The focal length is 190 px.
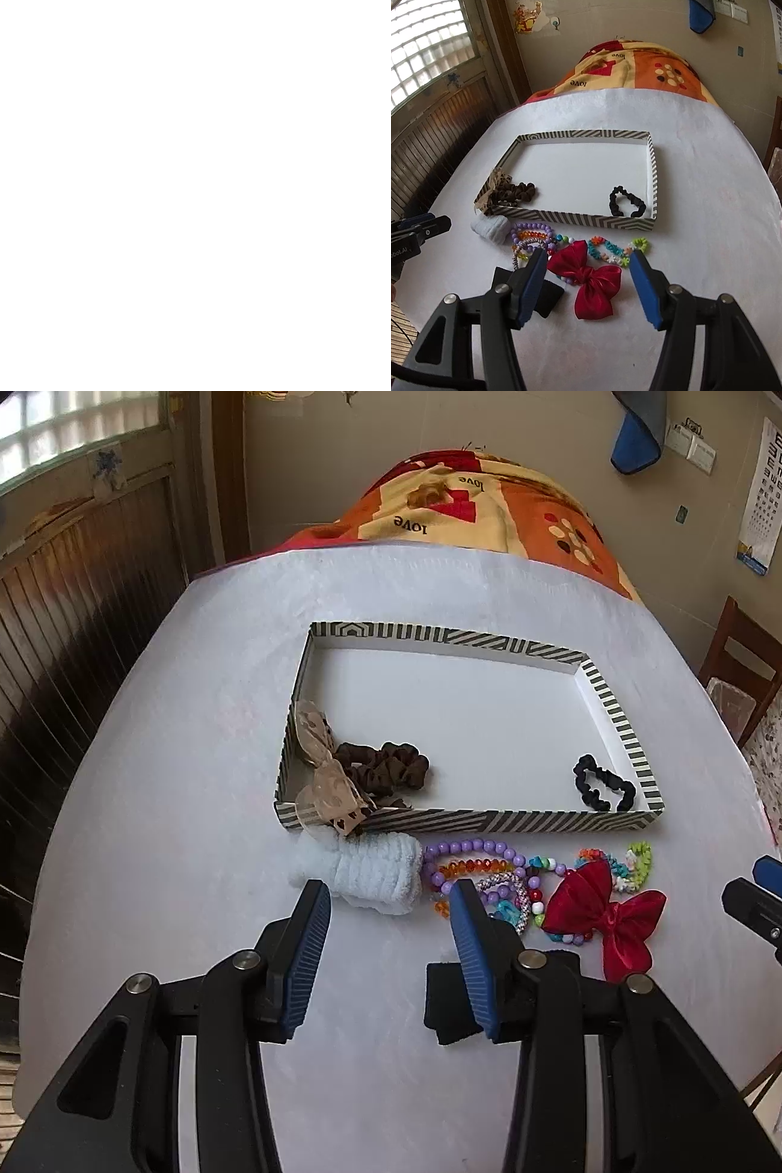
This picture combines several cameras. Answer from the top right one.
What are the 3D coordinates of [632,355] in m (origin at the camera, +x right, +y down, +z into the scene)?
(0.058, 0.198, 0.159)

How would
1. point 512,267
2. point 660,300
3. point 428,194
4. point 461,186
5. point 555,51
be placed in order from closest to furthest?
point 660,300 → point 512,267 → point 461,186 → point 428,194 → point 555,51

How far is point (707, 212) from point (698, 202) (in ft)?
0.076

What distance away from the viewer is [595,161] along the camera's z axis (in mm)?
383

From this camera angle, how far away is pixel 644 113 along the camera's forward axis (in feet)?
1.446

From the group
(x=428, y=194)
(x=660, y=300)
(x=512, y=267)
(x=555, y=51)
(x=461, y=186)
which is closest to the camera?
(x=660, y=300)

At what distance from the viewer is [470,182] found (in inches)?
16.42

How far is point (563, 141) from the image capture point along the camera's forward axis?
1.446 ft

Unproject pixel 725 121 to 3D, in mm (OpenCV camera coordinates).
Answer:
(405, -222, 391)

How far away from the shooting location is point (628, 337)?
176 mm

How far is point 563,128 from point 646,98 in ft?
0.816

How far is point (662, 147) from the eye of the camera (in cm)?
39.0

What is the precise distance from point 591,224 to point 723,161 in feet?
1.122

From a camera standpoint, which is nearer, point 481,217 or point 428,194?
point 481,217

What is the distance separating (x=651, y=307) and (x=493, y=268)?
0.277 m

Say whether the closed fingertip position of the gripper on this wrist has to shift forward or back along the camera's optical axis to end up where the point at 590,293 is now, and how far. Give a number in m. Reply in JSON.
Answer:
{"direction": "forward", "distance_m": 0.080}

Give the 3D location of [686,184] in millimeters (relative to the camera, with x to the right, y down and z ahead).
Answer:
(191, -23, 314)

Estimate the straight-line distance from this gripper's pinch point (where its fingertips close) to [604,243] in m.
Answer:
0.142

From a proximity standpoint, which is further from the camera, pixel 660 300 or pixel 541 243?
pixel 541 243

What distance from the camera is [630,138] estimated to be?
39.7cm

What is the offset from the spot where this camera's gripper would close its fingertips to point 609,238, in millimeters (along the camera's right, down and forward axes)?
(34, 21, 145)

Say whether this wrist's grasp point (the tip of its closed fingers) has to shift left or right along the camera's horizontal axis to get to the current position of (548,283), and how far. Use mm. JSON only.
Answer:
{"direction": "left", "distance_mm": 53}

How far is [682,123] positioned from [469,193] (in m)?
0.574

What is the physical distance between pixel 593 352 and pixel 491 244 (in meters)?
0.245

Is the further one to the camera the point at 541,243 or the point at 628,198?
the point at 628,198

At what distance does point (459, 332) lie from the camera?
0.045 m

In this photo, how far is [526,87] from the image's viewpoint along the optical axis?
821 mm
